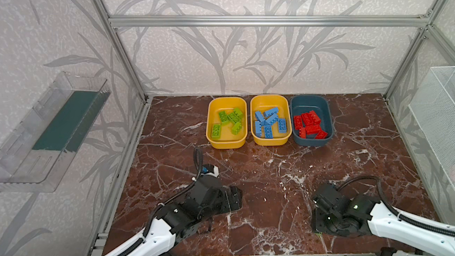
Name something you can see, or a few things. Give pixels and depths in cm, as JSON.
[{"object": "teal plastic bin", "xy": [324, 111], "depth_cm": 113.7}]
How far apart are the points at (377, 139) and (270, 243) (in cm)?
61.6
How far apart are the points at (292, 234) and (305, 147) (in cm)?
34.7
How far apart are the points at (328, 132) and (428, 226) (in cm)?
59.0
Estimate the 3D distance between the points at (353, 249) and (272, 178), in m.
0.346
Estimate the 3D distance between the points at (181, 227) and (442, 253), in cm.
51.0
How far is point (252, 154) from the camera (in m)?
1.029
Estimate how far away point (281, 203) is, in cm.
90.1
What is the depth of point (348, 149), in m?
1.047
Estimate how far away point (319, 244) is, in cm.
81.8
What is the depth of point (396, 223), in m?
0.527
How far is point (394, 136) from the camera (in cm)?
108.4
